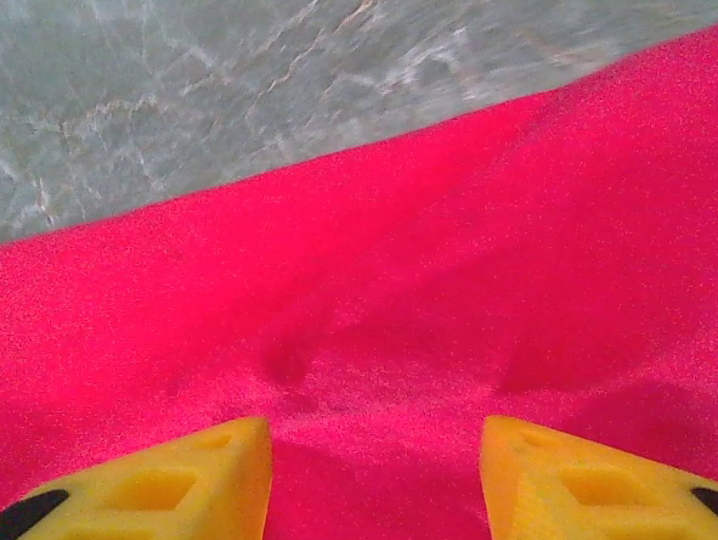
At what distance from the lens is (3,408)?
0.516 ft

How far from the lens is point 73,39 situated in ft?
0.476

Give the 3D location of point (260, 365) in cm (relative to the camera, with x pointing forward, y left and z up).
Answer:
(13.9, 2.8, -2.8)

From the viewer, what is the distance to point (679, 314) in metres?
0.117

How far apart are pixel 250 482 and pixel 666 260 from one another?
0.357 feet

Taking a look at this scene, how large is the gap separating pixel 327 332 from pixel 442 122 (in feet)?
0.218

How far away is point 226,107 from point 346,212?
48mm

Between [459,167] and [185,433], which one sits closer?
[459,167]

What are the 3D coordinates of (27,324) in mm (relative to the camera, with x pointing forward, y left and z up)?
(150, 103, -17)

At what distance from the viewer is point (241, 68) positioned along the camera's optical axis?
137mm

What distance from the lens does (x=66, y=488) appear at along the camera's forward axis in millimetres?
67

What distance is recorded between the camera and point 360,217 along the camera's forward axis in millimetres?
131

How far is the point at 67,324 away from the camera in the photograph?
0.484 ft

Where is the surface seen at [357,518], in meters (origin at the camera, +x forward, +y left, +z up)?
(0.141, 0.000, -0.073)

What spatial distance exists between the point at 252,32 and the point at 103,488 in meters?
0.120

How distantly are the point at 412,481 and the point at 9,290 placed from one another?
0.135 m

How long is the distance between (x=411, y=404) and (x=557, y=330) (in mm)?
44

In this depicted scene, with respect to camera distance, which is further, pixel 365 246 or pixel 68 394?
pixel 68 394

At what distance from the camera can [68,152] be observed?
15.0 cm

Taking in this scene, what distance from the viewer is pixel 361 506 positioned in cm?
13.9
